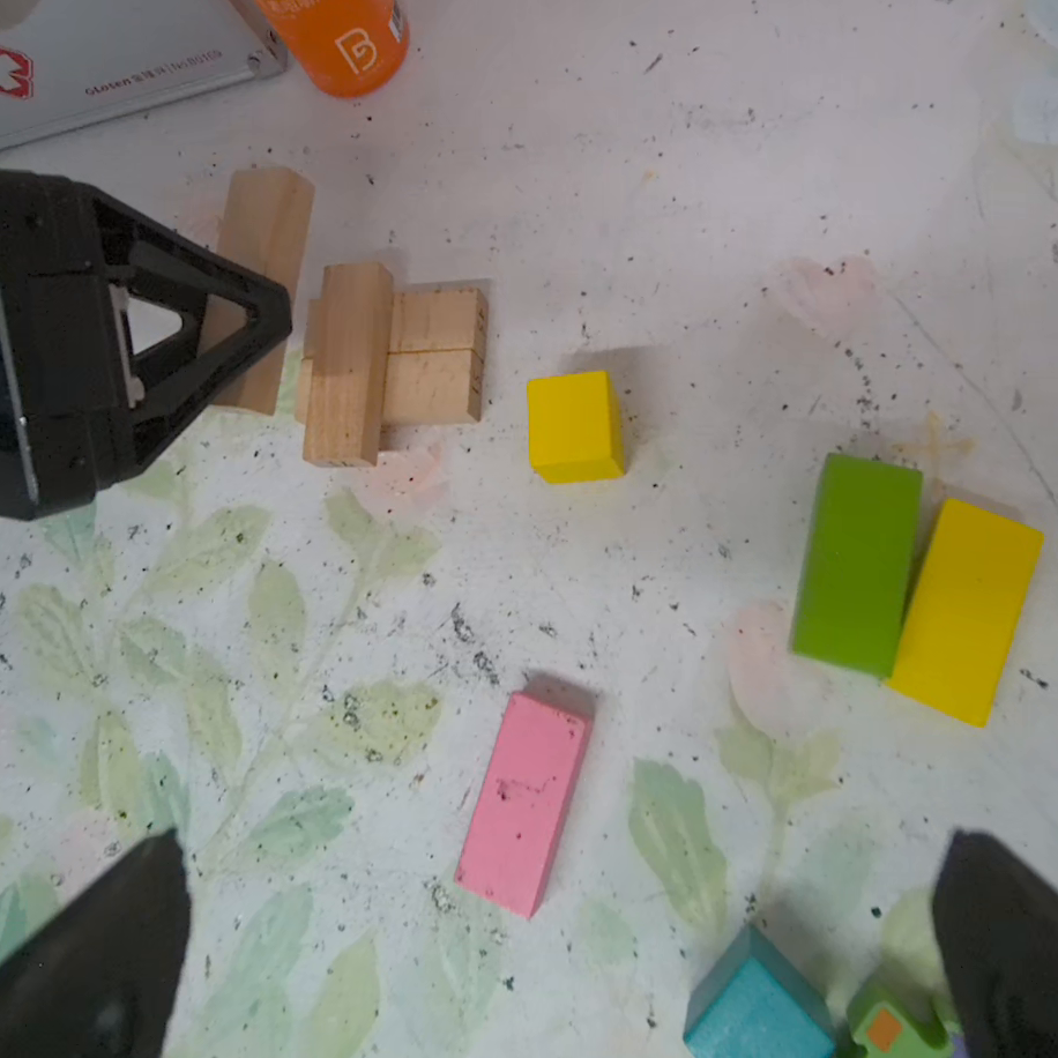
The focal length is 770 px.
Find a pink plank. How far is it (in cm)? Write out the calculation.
Location: (504, 869)
Edges: (481, 792), (564, 818)
Size in the image = sqrt((564 - 481)^2 + (818 - 792)^2) = 87 px
True size ≈ 2.9 cm
Depth = focal length * true size / size in the image = 770 * 2.9 / 87 = 25.7 cm
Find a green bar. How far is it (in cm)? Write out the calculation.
Location: (850, 609)
Edges: (808, 556), (909, 575)
Size in the image = sqrt((909 - 808)^2 + (575 - 556)^2) = 103 px
True size ≈ 3.0 cm
Depth = focal length * true size / size in the image = 770 * 3.0 / 103 = 22.4 cm
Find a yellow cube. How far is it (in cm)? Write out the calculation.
Location: (573, 402)
Edges: (529, 432), (620, 423)
Size in the image = sqrt((620 - 529)^2 + (432 - 423)^2) = 91 px
True size ≈ 3.2 cm
Depth = focal length * true size / size in the image = 770 * 3.2 / 91 = 27.1 cm
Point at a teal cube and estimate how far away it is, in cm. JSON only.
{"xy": [758, 1018], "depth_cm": 21.5}
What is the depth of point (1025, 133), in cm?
29.1
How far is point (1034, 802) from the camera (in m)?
0.239
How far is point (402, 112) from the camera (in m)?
0.357
